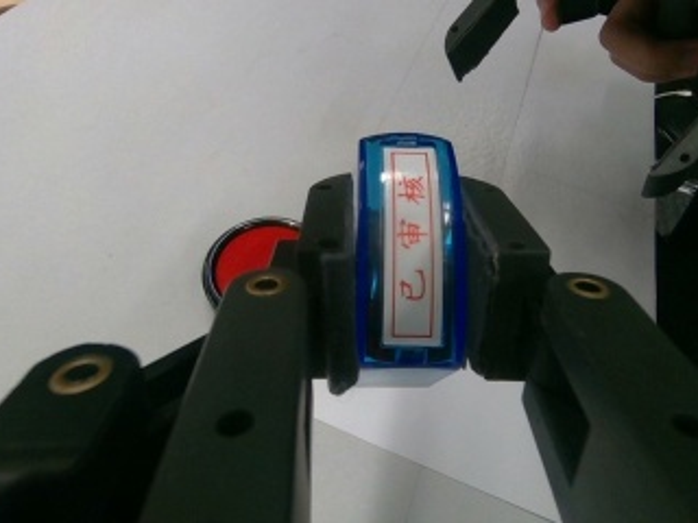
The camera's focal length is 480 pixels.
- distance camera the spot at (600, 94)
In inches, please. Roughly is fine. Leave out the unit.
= 15
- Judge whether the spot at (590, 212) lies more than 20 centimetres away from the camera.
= yes
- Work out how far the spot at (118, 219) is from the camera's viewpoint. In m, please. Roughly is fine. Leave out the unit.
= 0.27
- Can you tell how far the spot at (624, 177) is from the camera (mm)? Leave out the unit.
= 329
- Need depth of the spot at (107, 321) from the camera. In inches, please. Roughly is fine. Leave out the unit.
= 9
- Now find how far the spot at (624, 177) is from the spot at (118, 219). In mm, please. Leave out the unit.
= 335
